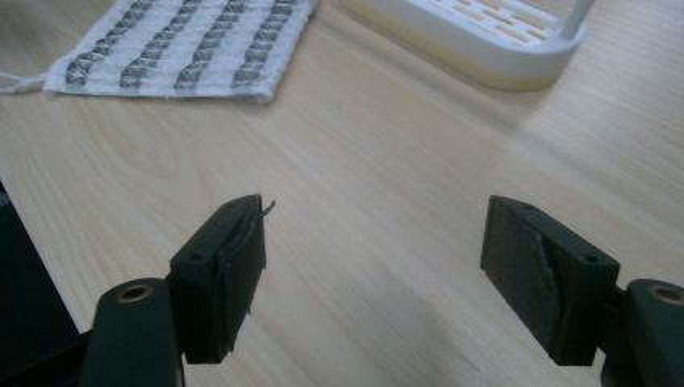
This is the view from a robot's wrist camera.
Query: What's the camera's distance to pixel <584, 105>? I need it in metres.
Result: Looks like 0.188 metres.
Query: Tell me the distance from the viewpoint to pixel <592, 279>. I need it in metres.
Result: It's 0.065 metres away.
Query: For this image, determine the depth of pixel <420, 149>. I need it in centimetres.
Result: Estimated at 17.4 centimetres.
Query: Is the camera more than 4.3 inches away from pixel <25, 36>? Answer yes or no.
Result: Yes.
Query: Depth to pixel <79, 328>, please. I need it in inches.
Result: It's about 5.2 inches away.
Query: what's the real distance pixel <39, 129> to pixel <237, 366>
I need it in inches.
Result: Straight line: 6.8 inches.
